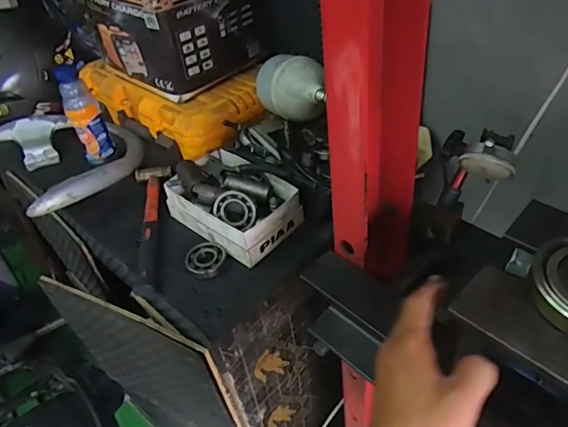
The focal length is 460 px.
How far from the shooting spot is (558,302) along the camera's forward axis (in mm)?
375

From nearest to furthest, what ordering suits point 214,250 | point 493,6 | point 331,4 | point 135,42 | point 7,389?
point 331,4
point 493,6
point 214,250
point 135,42
point 7,389

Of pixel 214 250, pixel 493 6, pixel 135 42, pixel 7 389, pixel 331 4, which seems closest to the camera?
pixel 331 4

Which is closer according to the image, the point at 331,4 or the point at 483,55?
the point at 331,4

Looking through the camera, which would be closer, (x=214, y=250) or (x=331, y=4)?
(x=331, y=4)

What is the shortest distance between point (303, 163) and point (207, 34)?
0.314 meters

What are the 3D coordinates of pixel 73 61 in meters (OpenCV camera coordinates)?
(-0.502, -0.363, 1.110)

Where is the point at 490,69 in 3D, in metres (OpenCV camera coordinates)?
(0.319, -0.222, 0.696)

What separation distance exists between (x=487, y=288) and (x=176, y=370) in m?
0.580

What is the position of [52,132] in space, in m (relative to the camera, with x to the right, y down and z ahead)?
(-0.535, -0.188, 1.088)

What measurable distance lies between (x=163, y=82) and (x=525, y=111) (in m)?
0.659

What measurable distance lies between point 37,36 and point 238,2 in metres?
0.447

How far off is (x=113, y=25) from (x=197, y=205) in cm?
44.2

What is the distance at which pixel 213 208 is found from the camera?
75.5 cm

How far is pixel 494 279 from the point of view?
0.407 metres

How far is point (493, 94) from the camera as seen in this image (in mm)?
704

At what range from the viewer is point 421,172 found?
34.14 inches

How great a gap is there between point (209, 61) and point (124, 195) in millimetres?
317

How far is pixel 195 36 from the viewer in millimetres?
878

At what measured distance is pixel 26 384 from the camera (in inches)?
61.12

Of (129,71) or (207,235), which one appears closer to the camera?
(207,235)

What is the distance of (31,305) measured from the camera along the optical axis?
1.630m

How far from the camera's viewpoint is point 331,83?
0.431 m
